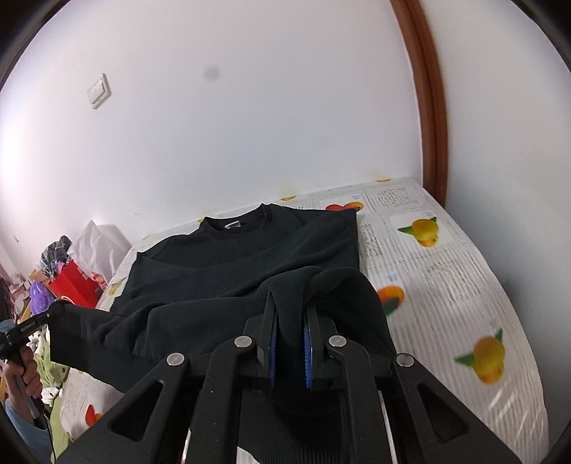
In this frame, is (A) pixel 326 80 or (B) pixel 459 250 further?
(A) pixel 326 80

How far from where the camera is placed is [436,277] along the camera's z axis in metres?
0.280

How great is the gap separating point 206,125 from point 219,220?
254 mm

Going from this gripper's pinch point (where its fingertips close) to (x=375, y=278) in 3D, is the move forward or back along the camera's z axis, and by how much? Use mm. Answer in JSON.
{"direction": "forward", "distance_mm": 185}

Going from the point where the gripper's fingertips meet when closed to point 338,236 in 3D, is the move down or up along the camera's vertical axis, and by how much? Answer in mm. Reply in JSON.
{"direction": "up", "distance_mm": 49}

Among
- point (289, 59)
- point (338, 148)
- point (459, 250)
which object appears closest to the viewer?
point (459, 250)

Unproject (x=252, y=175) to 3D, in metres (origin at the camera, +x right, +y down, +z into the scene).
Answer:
(-0.101, -0.178, 0.552)

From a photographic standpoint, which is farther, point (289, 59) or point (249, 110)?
point (249, 110)

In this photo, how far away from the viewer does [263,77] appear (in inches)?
15.65

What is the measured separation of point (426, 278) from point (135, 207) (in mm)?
832

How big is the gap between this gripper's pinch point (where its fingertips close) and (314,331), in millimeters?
42

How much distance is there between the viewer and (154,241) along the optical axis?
62.4 cm

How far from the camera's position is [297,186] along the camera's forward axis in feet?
1.861

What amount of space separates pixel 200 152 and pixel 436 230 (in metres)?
0.578

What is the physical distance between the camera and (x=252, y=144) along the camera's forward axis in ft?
1.646

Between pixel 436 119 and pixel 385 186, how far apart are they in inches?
9.03

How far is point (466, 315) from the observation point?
21.7 centimetres

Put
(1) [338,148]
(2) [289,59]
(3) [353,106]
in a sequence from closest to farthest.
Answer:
(2) [289,59], (3) [353,106], (1) [338,148]

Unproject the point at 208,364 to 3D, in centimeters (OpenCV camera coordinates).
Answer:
(-3.2, 4.6, 7.1)

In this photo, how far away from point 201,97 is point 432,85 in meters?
0.558

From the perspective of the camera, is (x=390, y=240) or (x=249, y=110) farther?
(x=249, y=110)

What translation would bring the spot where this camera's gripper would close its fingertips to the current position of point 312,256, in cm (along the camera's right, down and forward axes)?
(3.2, -1.6, 21.9)

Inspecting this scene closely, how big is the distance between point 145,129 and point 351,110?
55.3cm

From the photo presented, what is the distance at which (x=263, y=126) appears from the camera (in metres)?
0.474

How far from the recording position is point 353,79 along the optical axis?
39.2 cm

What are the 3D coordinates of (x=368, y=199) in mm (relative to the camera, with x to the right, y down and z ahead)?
(179, -102, 481)

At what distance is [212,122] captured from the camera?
0.465 meters
